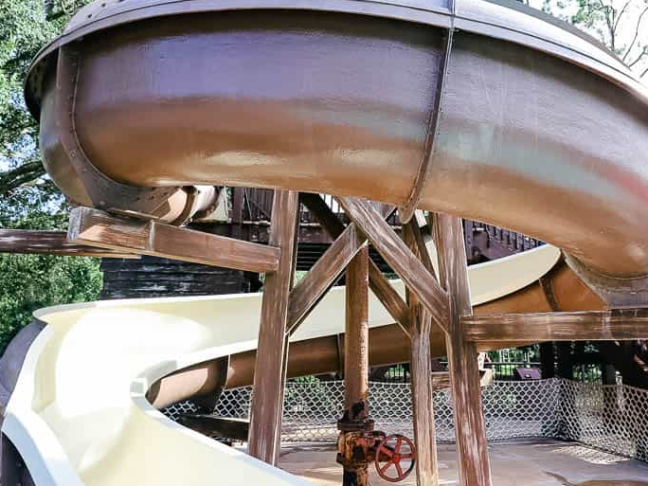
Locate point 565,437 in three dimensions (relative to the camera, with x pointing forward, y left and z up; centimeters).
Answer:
(859, -370, -297)

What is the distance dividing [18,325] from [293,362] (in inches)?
631

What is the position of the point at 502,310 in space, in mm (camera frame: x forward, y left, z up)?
(5424, -1738, -649)

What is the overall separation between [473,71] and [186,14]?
96 cm

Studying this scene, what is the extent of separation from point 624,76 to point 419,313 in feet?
12.2

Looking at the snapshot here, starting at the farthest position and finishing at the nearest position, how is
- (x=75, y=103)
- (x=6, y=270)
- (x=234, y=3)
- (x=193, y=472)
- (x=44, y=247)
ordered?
(x=6, y=270), (x=44, y=247), (x=193, y=472), (x=75, y=103), (x=234, y=3)

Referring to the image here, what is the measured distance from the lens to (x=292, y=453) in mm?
7480

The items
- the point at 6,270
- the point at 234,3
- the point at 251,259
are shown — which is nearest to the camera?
the point at 234,3

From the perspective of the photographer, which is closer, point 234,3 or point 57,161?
point 234,3

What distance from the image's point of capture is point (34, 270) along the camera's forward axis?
590 inches

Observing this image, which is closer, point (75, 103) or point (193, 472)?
point (75, 103)

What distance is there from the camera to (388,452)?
16.1ft

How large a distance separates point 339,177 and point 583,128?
2.83 feet

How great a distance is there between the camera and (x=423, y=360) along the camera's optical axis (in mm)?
5428

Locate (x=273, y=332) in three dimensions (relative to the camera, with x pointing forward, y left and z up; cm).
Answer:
(389, 34, -60)

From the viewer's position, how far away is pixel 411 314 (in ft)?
17.8

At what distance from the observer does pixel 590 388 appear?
8.22 metres

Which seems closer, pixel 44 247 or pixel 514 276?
pixel 44 247

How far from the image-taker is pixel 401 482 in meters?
5.83

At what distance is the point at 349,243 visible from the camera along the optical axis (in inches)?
160

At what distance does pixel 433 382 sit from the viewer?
6.01 m

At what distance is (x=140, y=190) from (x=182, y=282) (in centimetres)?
777

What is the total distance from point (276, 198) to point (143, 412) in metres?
1.74
